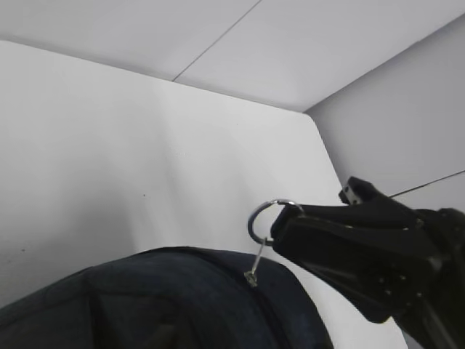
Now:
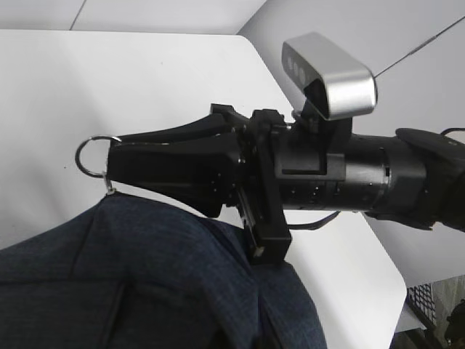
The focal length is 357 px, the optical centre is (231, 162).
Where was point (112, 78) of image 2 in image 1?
[195, 127]
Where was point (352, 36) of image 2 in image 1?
[417, 138]
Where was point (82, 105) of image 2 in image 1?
[166, 143]
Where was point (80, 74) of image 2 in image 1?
[170, 118]
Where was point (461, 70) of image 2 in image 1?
out of view
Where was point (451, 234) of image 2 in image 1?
out of view
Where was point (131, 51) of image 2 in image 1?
[214, 108]
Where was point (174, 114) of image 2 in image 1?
[238, 170]
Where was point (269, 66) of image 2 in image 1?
[328, 148]
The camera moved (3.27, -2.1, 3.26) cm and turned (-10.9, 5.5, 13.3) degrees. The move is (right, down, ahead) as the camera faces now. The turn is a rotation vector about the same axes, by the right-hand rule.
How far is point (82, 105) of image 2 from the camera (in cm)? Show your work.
Same point in image 1: (166, 143)
Lens distortion: small
With the camera's turn undone = (166, 143) rotated by (10.9, -5.5, -13.3) degrees = (117, 93)
Disparity in x = 117 - 82 = 35 px
Pixels from centre = 117 - 231 = -114 px
Depth = (focal length * move right - pixels from centre * move ahead) / disparity = (357 * 3.27 - (-114) * 3.26) / 35 = (1167.39 - (-371.64)) / 35 = 1539.03 / 35 = 44.0 cm
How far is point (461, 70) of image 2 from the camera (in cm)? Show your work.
Same point in image 1: out of view, so can't triangulate
Depth by eye ~ 56.8 cm
